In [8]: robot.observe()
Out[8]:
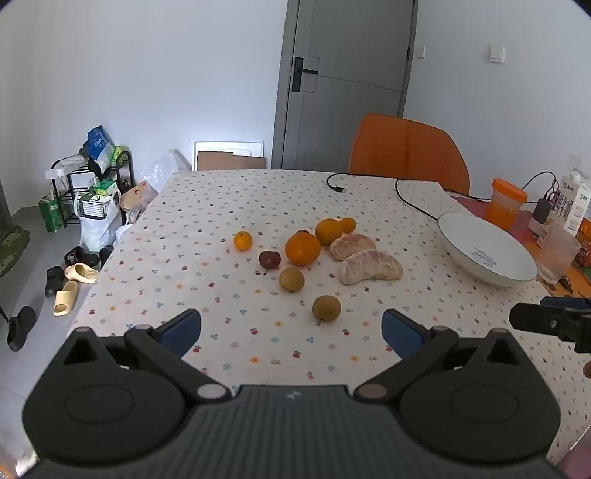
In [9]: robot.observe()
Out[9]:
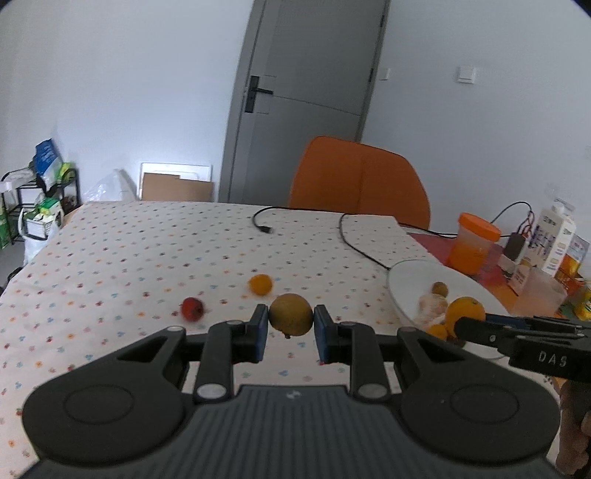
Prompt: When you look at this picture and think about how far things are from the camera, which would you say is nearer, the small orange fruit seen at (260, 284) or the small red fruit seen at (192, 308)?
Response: small red fruit

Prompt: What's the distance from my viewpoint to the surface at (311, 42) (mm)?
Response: 1360

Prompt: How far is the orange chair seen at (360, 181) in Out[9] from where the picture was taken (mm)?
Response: 829

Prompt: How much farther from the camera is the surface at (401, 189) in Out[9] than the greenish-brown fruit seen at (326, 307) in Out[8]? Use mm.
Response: 568

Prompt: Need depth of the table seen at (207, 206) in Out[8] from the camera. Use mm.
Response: 454

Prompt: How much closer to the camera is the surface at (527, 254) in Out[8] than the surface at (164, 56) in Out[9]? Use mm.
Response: 824

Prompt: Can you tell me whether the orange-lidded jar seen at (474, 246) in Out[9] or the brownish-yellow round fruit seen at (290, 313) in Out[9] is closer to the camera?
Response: brownish-yellow round fruit

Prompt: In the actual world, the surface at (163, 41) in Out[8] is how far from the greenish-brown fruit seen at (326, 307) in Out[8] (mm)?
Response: 1861

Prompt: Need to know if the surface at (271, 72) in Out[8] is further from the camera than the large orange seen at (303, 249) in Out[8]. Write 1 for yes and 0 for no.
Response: 1

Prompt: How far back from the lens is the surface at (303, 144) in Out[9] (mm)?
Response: 1686

